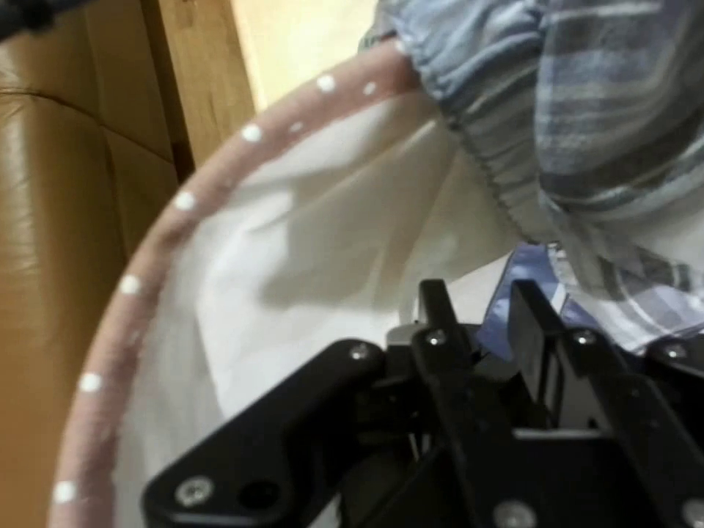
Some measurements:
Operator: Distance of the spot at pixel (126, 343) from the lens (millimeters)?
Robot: roughly 165 mm
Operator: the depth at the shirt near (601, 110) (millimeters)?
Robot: roughly 146 mm
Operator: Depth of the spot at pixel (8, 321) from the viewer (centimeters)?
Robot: roughly 70.3 cm
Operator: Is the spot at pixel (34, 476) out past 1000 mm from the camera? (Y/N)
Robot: N
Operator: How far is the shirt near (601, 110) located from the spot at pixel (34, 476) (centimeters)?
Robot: roughly 76.2 cm
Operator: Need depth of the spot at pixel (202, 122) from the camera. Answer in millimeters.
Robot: roughly 1207 mm
